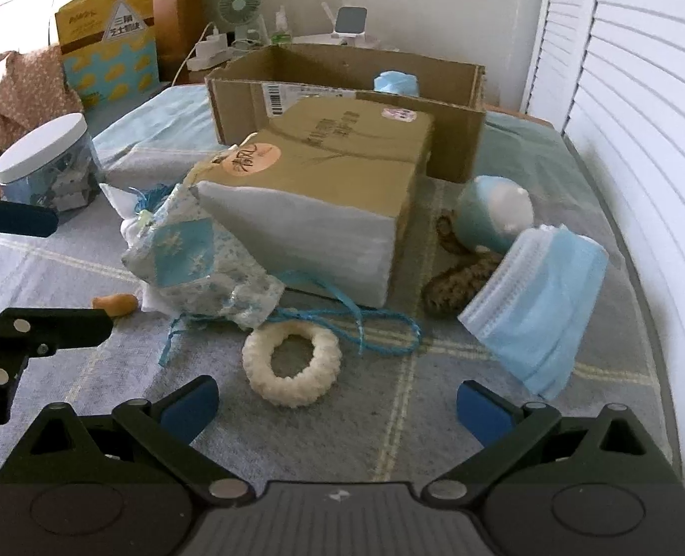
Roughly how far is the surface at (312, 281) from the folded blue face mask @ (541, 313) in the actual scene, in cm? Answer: 10.7
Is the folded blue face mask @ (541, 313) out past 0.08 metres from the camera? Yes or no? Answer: yes
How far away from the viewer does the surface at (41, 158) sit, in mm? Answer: 208
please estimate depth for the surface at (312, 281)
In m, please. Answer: 0.179
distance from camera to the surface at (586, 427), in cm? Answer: 7.2
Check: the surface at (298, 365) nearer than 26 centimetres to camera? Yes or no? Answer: yes
